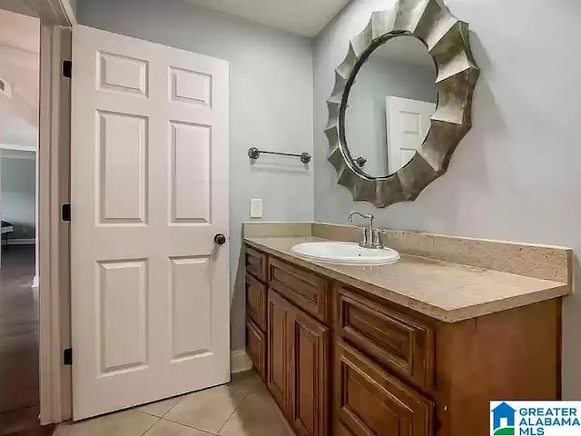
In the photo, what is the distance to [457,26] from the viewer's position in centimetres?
125

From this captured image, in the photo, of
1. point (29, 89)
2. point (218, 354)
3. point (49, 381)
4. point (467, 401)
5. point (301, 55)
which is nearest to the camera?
point (467, 401)

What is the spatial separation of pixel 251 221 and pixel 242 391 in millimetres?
1018

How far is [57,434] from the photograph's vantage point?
5.10 feet

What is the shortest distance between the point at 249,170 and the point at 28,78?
8.13ft

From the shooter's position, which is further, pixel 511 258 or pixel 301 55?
pixel 301 55

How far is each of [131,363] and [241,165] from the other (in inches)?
51.0

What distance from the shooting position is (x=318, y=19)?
2.15 m

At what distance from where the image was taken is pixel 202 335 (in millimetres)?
1938

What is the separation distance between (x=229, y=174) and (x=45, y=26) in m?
1.13

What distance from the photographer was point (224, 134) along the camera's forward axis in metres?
1.99

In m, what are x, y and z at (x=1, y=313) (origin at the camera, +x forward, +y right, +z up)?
(3.25, -2.81, -0.93)

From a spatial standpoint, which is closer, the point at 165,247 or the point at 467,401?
the point at 467,401

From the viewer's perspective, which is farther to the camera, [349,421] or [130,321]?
[130,321]

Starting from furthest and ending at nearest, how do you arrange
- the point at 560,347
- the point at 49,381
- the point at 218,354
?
the point at 218,354, the point at 49,381, the point at 560,347

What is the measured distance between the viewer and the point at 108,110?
66.4 inches

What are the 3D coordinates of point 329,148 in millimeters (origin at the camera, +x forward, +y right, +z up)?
(2168, 250, 450)

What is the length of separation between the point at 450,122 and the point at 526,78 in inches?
10.5

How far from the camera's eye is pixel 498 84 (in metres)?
1.14

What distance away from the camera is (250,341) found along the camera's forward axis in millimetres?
2062

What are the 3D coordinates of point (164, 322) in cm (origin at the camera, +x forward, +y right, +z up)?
(183, -69, -58)

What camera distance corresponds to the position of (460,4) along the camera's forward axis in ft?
4.19

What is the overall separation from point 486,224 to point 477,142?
0.30 metres
